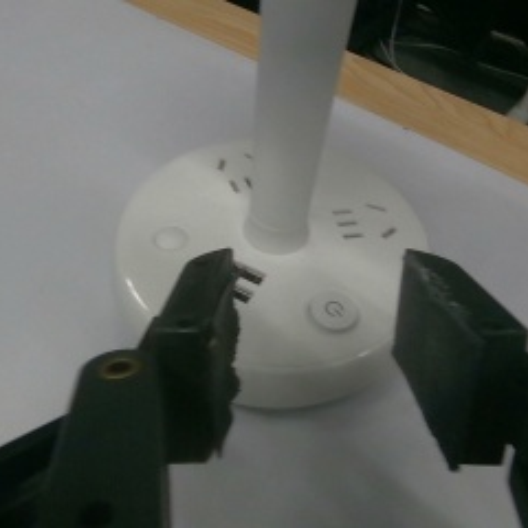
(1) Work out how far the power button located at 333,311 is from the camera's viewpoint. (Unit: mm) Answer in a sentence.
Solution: Relative to the camera, the power button located at 333,311 sits at a depth of 154 mm.
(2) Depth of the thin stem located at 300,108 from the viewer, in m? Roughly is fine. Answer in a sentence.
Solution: The range from the camera to the thin stem located at 300,108 is 0.13 m.
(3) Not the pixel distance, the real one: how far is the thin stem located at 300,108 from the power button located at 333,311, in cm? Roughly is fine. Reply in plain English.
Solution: Straight-line distance, the thin stem located at 300,108 to the power button located at 333,311: 6 cm.
